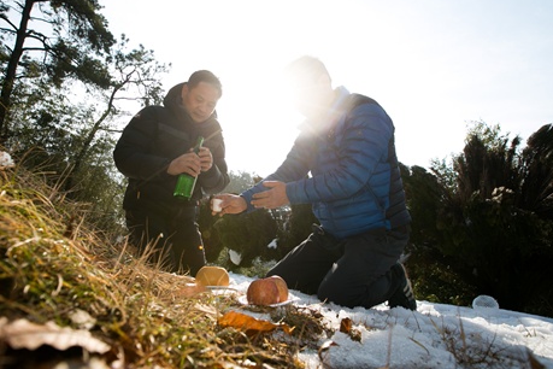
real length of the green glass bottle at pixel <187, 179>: 0.31 meters
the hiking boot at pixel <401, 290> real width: 0.13 meters
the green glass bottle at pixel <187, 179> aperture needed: 0.08 meters
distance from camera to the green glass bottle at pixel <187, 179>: 1.91 meters
